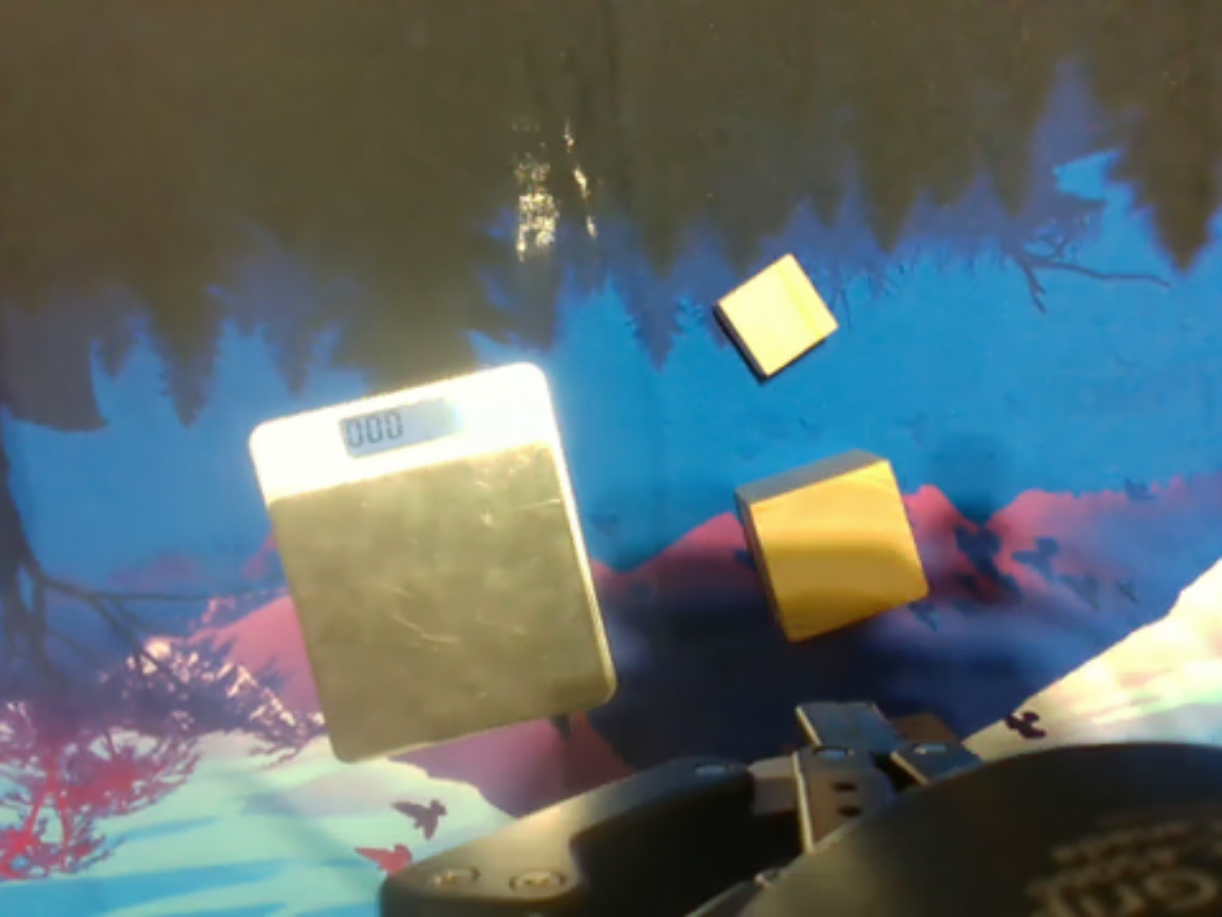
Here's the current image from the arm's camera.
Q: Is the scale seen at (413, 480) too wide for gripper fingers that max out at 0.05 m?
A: yes
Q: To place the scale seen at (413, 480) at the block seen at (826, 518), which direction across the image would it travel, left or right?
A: right
